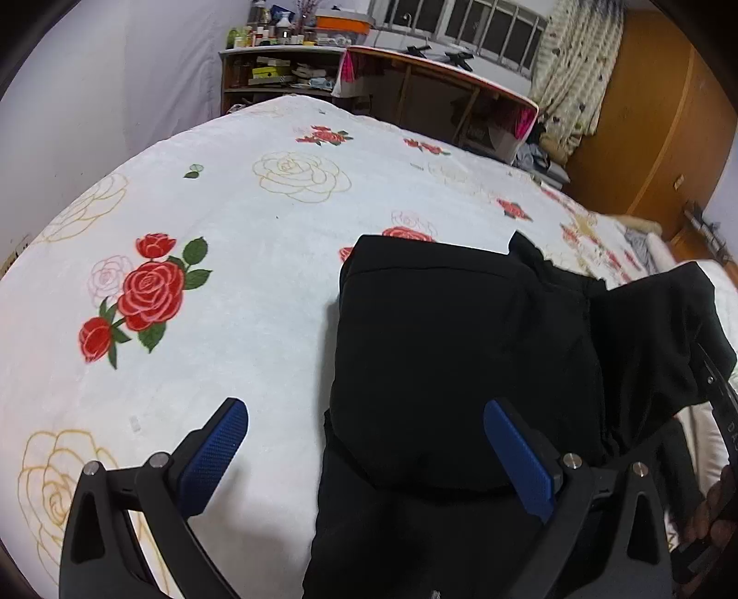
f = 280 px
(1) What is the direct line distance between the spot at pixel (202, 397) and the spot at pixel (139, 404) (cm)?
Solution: 6 centimeters
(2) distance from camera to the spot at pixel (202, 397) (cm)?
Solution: 20 centimeters
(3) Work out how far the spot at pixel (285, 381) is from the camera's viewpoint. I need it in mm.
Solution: 231 millimeters
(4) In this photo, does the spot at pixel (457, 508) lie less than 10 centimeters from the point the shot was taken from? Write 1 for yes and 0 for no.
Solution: 0
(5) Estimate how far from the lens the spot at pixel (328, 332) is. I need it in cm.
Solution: 27 centimeters
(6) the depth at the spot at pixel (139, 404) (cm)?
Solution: 18 centimeters
